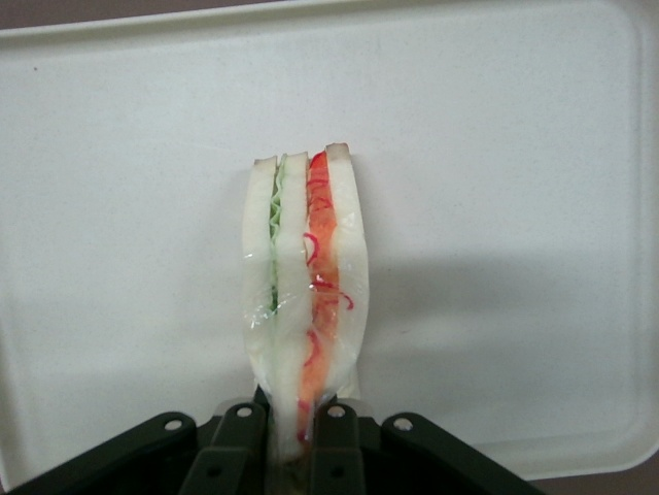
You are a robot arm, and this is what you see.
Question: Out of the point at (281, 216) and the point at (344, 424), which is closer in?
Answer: point at (344, 424)

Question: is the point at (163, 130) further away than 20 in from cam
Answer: Nope

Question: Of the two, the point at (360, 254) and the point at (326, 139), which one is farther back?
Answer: point at (326, 139)

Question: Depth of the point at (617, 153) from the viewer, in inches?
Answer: 8.5

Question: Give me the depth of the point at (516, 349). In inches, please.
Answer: 9.0

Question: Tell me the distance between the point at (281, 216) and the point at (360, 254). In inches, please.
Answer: 1.4

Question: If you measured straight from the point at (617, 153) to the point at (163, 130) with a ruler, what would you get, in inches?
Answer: 9.6

